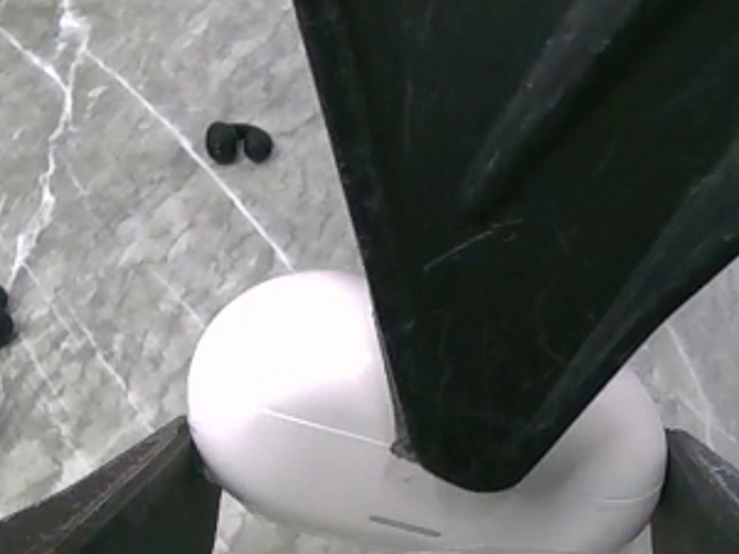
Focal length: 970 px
1. Find the depth of the point at (710, 508). In mm, please. Just the number.
106
2. Find the depth of the point at (693, 94). In mm, please. Just the number.
87
3. Find the depth of the point at (360, 156). In mm, please. Just the number.
89
